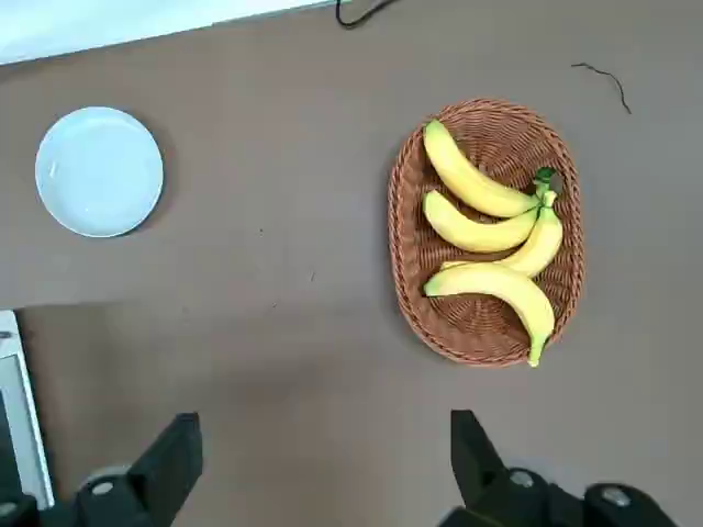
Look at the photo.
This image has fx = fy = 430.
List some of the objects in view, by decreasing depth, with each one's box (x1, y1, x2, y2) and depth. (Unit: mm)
white plate: [35, 106, 164, 237], 613 mm
brown wicker basket: [388, 99, 584, 367], 586 mm
yellow banana: [424, 120, 539, 217], 555 mm
yellow banana: [440, 191, 563, 278], 554 mm
yellow banana: [423, 190, 538, 253], 548 mm
yellow banana: [424, 262, 555, 367], 533 mm

